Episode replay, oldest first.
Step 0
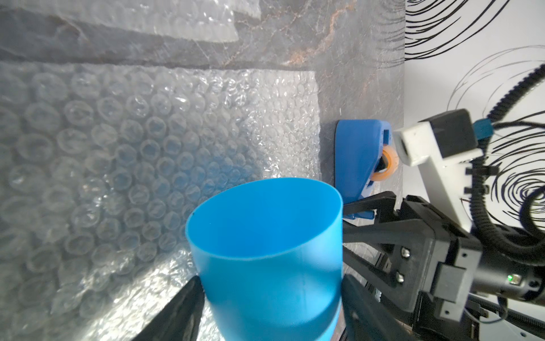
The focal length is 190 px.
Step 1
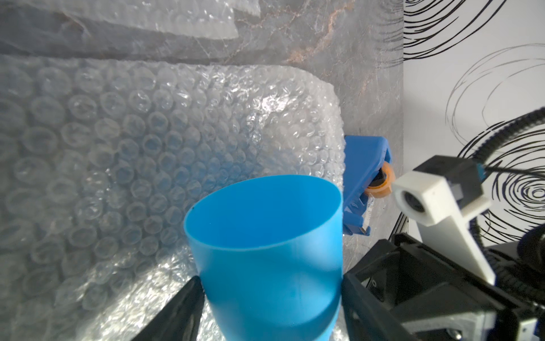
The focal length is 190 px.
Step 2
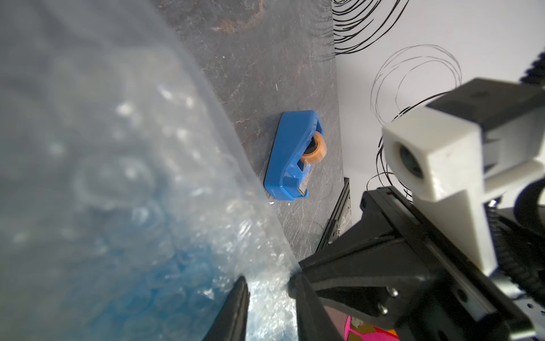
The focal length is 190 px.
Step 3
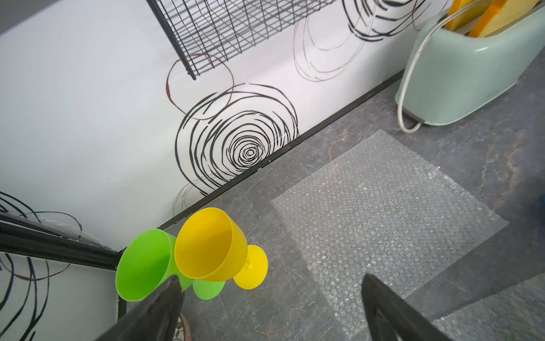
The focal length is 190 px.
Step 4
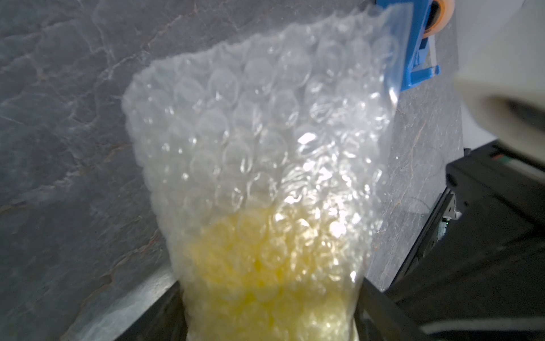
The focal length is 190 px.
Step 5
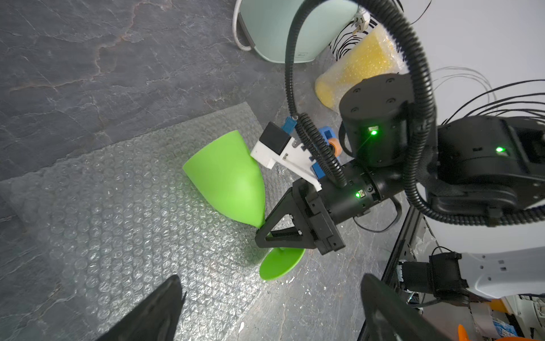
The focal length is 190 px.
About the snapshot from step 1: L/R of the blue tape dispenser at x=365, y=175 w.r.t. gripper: Right
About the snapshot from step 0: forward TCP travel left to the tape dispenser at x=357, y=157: 14.1 cm
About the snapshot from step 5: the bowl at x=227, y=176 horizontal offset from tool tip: Left 4.6 cm
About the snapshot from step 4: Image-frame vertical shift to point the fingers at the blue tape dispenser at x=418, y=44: Up
